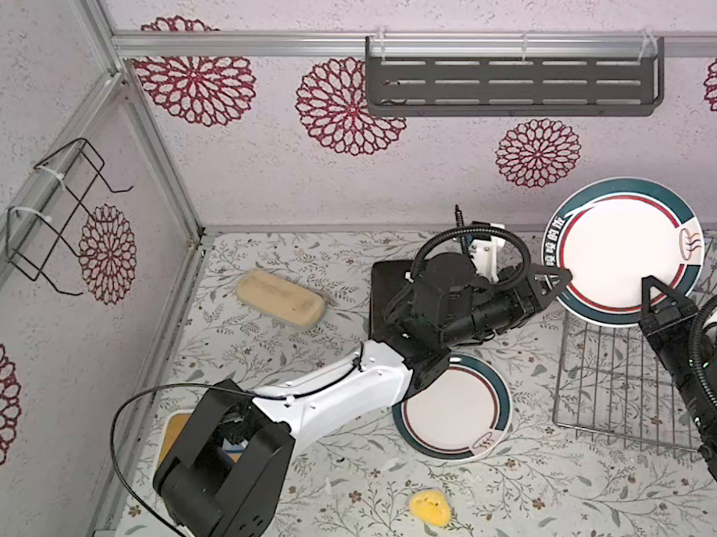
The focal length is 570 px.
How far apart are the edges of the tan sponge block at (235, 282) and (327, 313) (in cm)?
18.8
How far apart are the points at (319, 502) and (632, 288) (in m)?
0.559
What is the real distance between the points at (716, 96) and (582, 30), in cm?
29.9
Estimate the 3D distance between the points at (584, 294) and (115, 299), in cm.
78.9
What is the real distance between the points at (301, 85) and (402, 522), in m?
0.752
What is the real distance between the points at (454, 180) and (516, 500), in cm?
63.7
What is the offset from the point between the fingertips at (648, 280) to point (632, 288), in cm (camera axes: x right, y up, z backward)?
-2.3, -1.1, 0.6
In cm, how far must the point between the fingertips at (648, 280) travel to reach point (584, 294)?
8.3
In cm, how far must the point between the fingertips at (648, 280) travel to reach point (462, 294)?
26.6
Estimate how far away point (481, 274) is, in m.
0.749
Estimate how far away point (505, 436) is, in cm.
92.8
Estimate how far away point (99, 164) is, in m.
0.866
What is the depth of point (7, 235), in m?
0.706
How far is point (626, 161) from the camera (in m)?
1.165
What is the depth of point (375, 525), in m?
0.850
